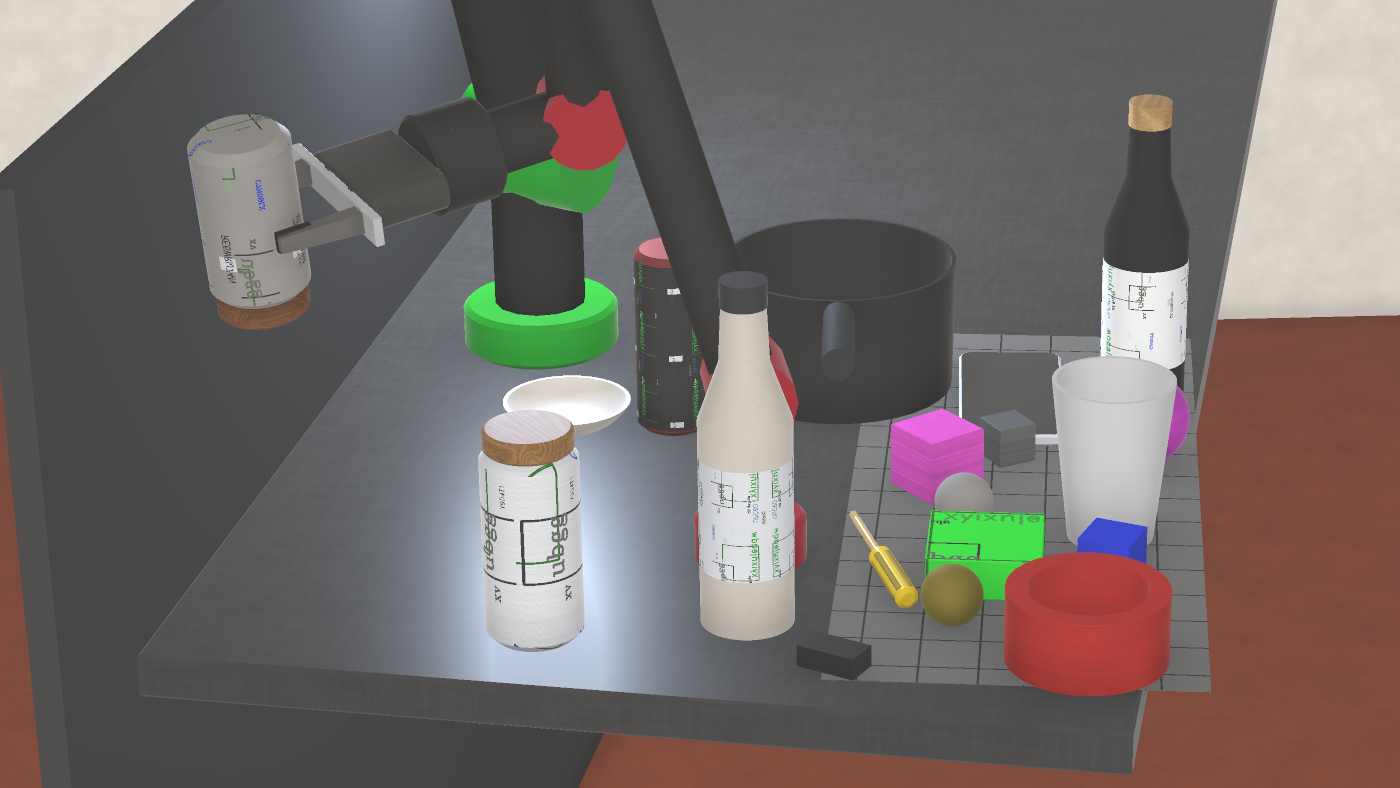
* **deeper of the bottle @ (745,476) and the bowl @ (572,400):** the bowl
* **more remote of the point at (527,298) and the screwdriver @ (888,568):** the point at (527,298)
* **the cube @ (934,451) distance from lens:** 2.44m
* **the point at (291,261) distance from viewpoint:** 2.25m
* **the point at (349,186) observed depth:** 2.26m
